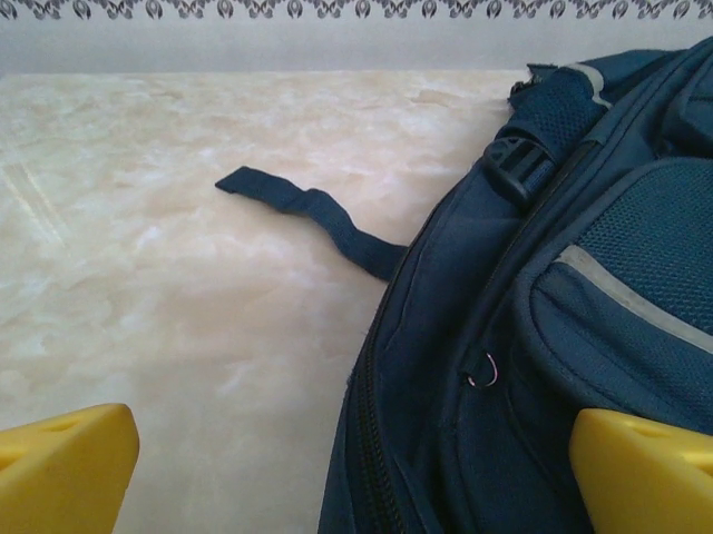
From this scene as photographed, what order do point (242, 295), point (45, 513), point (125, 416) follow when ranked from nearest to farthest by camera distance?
point (45, 513) < point (125, 416) < point (242, 295)

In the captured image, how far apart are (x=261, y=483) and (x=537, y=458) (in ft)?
0.31

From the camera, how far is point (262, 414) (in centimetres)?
17.1

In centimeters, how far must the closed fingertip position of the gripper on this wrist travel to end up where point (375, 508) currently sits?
1.8

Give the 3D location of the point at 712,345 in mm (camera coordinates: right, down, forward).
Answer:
(94, 19, 112)

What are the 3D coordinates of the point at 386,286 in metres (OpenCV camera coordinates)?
(0.018, 0.008, 0.217)

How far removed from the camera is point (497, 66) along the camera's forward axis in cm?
41.0

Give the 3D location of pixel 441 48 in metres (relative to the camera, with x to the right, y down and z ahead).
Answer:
(0.085, -0.205, 0.401)

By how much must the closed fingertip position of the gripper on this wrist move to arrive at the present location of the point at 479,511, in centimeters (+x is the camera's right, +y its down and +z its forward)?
(3.2, 2.6, 1.4)

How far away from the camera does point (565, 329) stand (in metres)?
0.12

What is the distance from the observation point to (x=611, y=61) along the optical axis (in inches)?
10.05

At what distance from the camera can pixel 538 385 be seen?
0.11 m

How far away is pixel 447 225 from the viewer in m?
0.17

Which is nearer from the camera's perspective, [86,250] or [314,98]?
[86,250]

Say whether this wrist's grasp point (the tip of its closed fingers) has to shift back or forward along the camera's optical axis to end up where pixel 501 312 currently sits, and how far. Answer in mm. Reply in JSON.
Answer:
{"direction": "forward", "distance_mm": 38}

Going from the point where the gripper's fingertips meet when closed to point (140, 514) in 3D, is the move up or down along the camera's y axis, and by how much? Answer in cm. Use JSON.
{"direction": "down", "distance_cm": 4.8}

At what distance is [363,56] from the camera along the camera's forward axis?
39.9 centimetres

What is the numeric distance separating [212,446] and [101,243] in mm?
135

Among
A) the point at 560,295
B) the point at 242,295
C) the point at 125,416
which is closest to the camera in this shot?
the point at 125,416

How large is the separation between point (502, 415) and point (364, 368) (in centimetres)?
4.0

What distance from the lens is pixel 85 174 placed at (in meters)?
0.28

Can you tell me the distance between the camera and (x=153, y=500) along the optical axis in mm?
149

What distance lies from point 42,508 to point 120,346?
0.433 ft

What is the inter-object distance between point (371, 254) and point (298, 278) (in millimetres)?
39

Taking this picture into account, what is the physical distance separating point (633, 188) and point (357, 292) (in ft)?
0.39

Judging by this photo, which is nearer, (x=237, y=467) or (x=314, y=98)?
(x=237, y=467)
